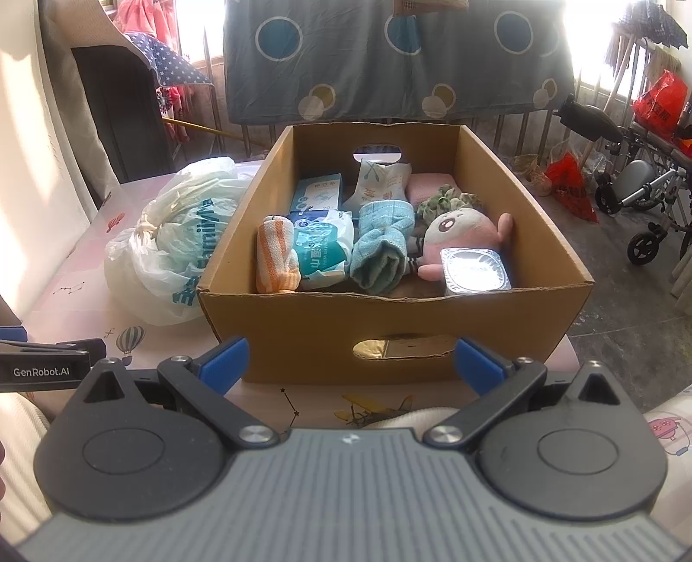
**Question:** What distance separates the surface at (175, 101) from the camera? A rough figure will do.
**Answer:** 139 cm

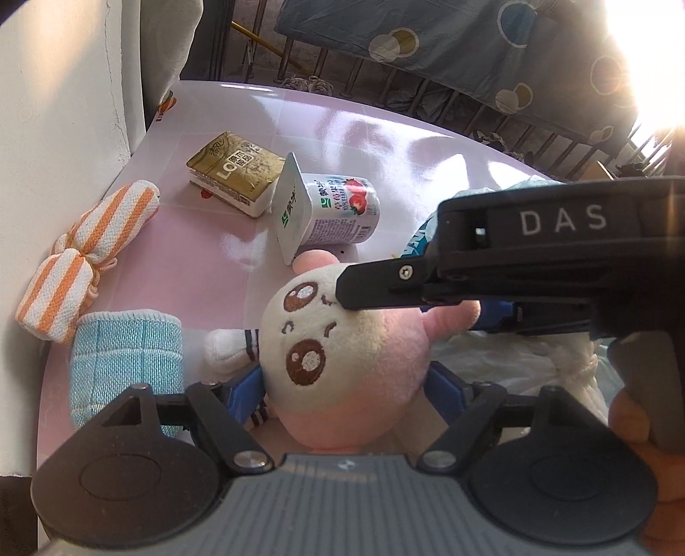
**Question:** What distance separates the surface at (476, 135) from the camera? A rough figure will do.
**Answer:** 132 cm

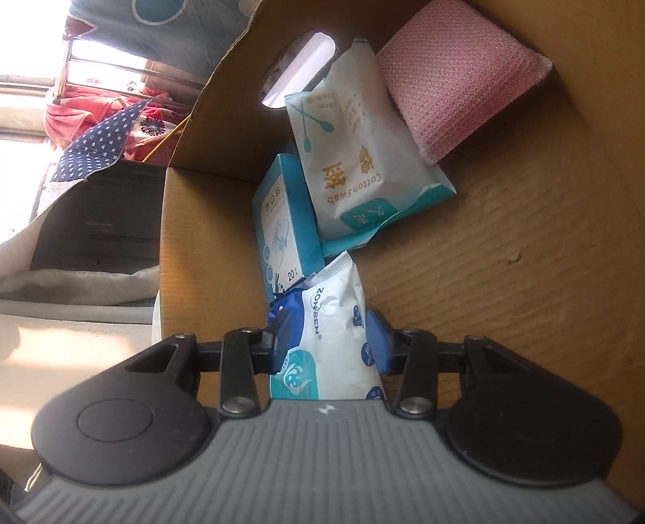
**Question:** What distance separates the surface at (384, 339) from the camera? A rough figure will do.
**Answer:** 10 cm

